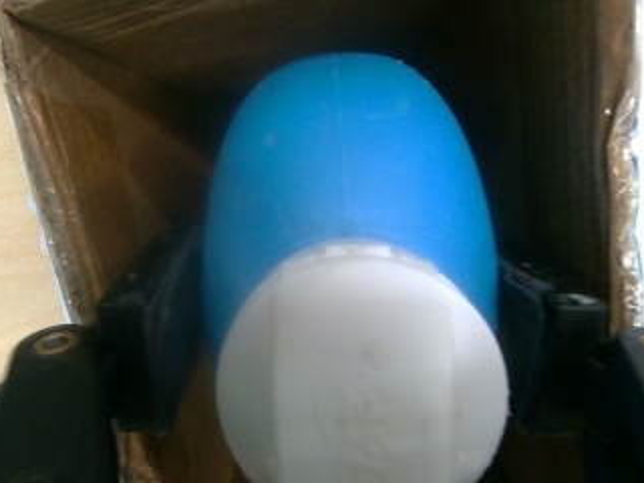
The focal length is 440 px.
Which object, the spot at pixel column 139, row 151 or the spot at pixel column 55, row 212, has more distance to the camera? spot at pixel column 139, row 151
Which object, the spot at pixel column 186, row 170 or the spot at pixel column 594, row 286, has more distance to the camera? spot at pixel column 186, row 170
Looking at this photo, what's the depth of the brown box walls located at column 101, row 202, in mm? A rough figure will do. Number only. 89
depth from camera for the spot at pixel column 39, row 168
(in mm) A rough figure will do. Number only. 74
